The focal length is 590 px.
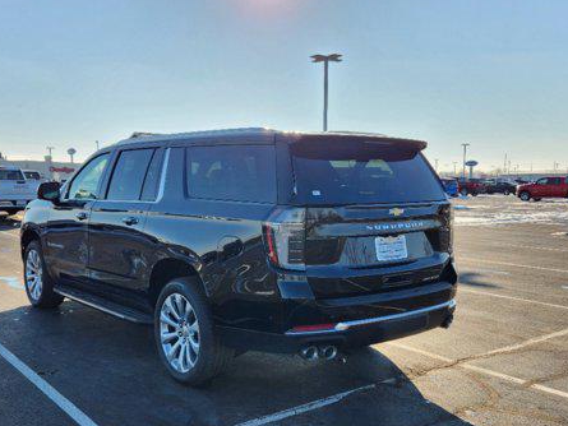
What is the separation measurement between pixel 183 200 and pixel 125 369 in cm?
151

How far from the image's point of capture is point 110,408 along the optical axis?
13.1 ft

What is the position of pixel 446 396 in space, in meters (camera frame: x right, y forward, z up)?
(1.19, 4.30, -1.34)

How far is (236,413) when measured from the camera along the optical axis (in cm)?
393

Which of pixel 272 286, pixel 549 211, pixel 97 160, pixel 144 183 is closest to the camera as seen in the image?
pixel 272 286

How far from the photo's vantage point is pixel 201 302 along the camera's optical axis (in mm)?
4188

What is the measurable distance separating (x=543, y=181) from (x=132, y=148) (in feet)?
142

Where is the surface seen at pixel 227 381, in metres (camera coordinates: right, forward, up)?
(-0.44, 4.54, -1.32)

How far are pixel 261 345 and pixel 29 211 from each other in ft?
14.3

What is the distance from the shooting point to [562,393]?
4400 millimetres

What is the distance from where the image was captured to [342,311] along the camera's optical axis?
3783 mm

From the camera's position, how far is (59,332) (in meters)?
5.90

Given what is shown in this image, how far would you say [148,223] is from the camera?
188 inches

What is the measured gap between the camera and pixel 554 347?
5.58 metres

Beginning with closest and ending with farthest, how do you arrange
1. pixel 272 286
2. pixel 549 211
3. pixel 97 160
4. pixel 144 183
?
pixel 272 286 < pixel 144 183 < pixel 97 160 < pixel 549 211

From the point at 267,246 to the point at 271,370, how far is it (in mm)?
1523

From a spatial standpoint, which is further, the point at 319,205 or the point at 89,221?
the point at 89,221

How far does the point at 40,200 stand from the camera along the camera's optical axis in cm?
675

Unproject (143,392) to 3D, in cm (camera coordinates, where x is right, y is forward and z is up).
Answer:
(-105, 431, -134)

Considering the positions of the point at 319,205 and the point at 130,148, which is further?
the point at 130,148

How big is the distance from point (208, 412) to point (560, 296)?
591 cm

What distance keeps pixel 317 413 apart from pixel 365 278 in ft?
3.21

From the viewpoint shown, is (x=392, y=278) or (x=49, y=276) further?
(x=49, y=276)
